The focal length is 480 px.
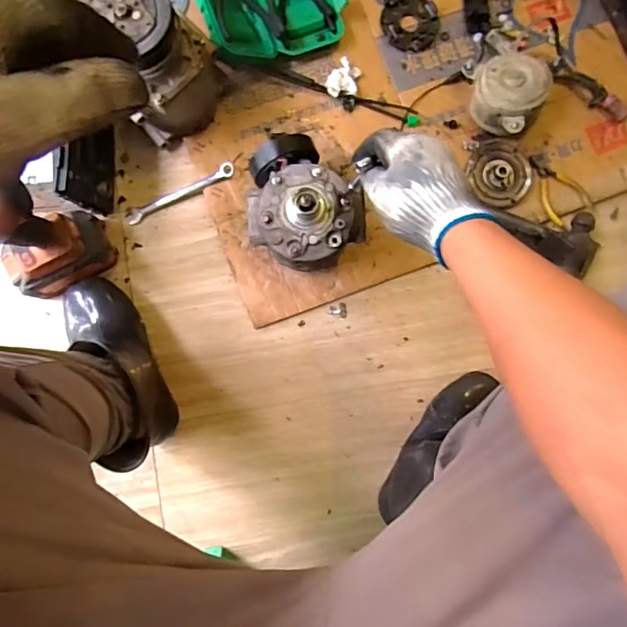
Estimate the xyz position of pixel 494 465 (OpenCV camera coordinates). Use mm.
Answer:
(128, 108, 342)

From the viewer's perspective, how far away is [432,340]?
703mm

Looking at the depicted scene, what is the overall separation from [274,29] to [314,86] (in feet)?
0.324

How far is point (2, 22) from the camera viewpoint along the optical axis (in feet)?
0.548

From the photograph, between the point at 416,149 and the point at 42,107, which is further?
the point at 416,149

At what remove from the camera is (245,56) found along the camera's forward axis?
66.8 centimetres

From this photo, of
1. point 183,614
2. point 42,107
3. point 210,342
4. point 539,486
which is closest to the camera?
point 42,107

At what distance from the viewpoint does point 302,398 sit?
2.290 feet

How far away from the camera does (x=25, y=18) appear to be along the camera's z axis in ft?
0.572

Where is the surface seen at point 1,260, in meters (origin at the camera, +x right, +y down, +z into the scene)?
(-0.405, -0.069, 0.618)

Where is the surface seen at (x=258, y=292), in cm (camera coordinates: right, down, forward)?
(-8.0, -3.1, 69.8)

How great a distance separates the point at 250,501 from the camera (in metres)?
0.682

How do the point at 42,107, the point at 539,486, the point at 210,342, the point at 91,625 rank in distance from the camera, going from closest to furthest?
the point at 42,107 → the point at 91,625 → the point at 539,486 → the point at 210,342

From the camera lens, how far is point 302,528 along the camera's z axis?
680 millimetres

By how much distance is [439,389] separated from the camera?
698mm

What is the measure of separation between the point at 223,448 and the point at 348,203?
0.384m

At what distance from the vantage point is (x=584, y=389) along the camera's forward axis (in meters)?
0.258

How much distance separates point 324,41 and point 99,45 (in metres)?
0.597

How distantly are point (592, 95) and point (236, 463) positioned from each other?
764 millimetres

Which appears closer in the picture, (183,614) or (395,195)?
(183,614)

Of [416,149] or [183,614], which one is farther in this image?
[416,149]

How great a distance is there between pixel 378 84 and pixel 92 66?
625 millimetres

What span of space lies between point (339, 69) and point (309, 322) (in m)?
0.387
